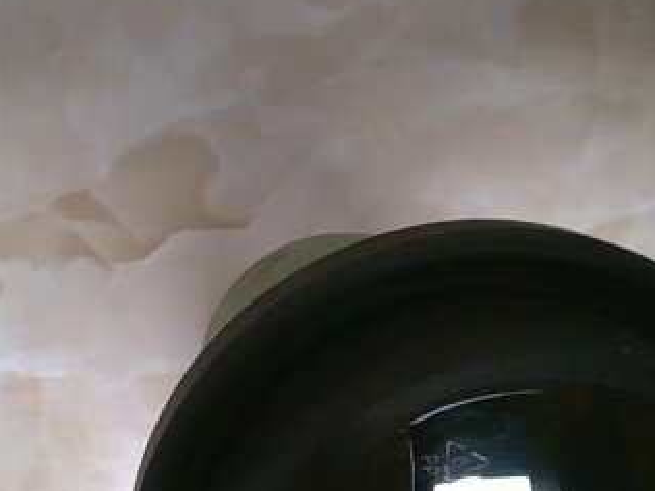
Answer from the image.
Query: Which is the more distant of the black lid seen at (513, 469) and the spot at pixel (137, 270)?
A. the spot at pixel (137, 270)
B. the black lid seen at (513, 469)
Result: A
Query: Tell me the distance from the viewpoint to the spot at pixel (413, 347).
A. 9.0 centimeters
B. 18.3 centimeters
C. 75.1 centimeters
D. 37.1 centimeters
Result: A
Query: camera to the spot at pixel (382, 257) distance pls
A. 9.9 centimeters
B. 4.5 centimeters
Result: A
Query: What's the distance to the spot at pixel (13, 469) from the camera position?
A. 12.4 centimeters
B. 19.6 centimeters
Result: B
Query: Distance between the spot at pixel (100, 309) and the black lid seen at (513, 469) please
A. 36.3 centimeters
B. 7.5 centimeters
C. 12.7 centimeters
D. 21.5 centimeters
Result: C
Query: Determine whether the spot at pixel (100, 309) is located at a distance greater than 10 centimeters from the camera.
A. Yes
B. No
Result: A
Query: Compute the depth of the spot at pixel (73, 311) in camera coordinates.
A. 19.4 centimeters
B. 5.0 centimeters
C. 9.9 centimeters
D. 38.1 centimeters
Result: A
